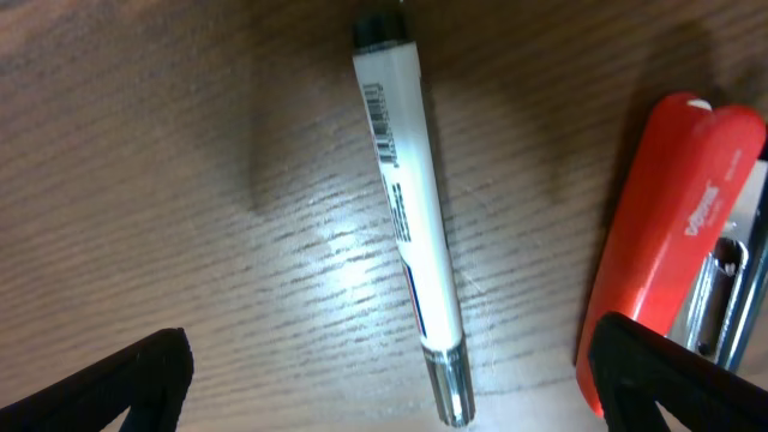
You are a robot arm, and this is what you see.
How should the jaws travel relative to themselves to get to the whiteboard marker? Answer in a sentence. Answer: I'd say 0.002 m to the right, 0.064 m up and 0.025 m forward.
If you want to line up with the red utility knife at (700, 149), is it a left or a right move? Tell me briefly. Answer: Looks like right.
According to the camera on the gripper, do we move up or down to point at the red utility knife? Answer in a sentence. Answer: The gripper should go up.
